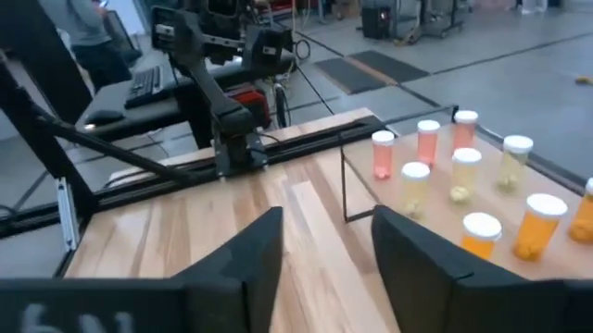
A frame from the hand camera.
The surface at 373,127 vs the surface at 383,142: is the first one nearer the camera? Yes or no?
no

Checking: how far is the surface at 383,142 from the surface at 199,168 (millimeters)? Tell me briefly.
They're about 526 mm apart.

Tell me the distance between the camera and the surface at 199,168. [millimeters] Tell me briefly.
The surface at 199,168 sits about 764 mm away.

